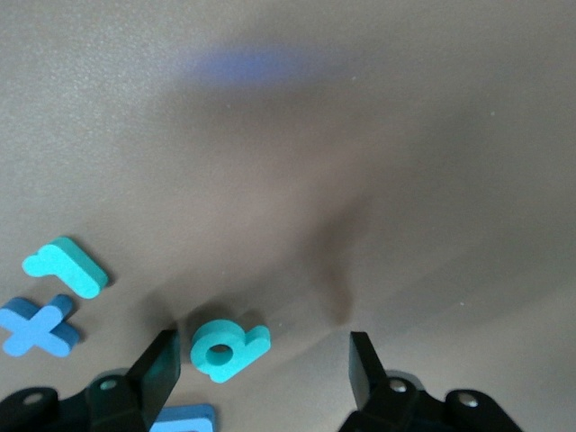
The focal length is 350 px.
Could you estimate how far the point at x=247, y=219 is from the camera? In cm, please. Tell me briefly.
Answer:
The camera is separated from the point at x=247, y=219 by 13 cm.
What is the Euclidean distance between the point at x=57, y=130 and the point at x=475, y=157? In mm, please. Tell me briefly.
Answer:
A string stretched from the point at x=57, y=130 to the point at x=475, y=157 would measure 152 mm.
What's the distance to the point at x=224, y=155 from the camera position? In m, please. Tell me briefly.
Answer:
The point at x=224, y=155 sits 0.13 m from the camera.
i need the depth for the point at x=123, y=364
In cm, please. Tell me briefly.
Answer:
In this image, the depth of the point at x=123, y=364 is roughly 15 cm.
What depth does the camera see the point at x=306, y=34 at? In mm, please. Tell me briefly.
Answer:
In camera coordinates, the point at x=306, y=34 has a depth of 114 mm.
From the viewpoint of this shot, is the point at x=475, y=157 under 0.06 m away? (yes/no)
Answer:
no
